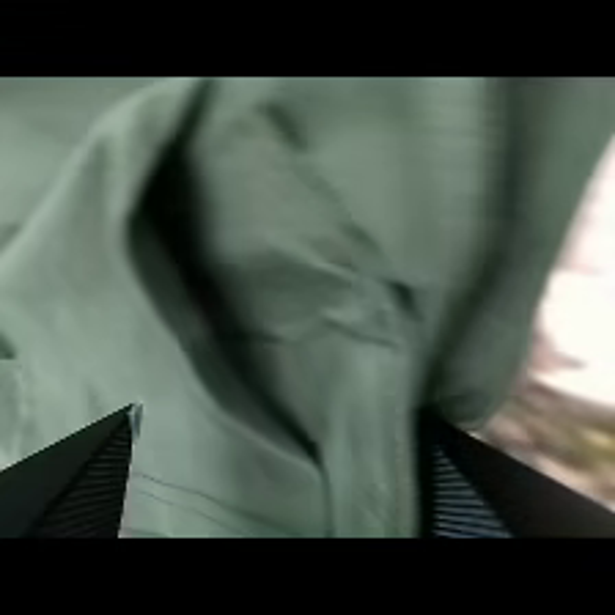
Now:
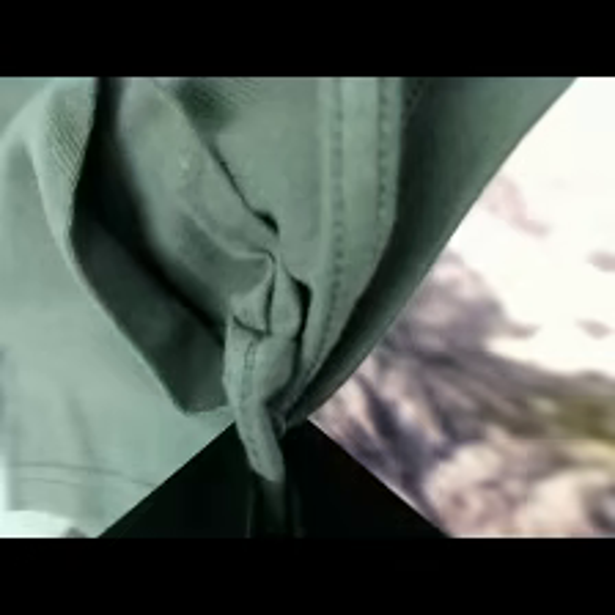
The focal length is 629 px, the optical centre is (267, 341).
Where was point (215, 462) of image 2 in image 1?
on the gripper
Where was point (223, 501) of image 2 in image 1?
on the gripper
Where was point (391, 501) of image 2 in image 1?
on the gripper
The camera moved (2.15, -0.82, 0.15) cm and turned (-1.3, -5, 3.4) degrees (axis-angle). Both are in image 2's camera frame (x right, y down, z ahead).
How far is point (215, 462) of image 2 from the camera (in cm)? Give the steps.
Match in image 1: it moves with the camera, so can't triangulate
Estimated depth ≈ 15.2 cm
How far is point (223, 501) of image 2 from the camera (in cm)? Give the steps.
Match in image 1: it moves with the camera, so can't triangulate
Estimated depth ≈ 13.4 cm
